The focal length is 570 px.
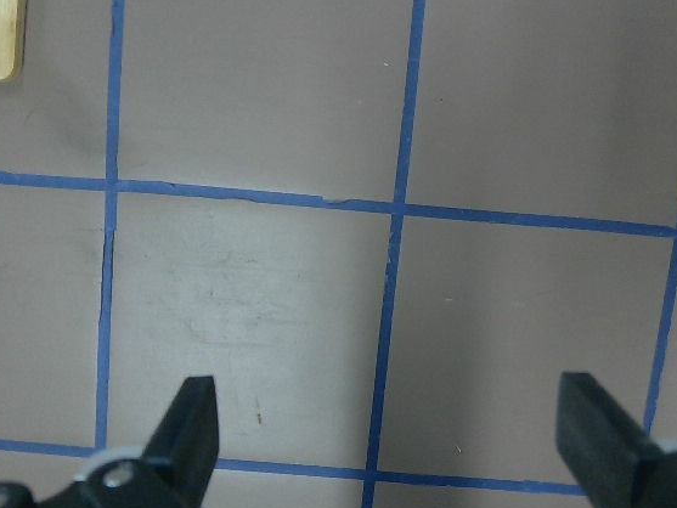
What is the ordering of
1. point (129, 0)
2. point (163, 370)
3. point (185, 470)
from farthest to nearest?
point (163, 370)
point (129, 0)
point (185, 470)

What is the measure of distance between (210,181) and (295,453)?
0.248m

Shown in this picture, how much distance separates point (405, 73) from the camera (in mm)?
458

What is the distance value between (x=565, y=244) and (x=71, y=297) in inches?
16.56

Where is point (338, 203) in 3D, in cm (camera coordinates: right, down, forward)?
(0.0, -4.2, 47.3)

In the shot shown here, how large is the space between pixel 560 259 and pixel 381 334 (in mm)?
165

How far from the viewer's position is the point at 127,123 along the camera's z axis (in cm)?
46.6

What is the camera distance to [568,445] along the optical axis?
137 millimetres

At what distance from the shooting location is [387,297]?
483mm

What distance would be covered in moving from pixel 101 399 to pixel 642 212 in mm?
488

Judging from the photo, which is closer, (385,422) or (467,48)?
(467,48)

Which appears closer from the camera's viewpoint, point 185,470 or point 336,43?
point 185,470

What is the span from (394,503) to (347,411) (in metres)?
0.096

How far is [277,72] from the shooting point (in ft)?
1.506

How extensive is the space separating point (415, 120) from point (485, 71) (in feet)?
0.227

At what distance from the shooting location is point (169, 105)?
18.24 inches

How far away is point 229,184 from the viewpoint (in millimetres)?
472

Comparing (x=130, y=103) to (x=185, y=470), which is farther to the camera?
(x=130, y=103)

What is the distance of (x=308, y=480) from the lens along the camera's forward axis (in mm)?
506

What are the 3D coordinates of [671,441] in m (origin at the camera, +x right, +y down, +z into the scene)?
(0.295, 0.167, 0.500)

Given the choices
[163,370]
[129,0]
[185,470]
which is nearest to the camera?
[185,470]

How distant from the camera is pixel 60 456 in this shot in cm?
50.4

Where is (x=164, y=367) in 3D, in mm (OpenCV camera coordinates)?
(-150, 98, 493)
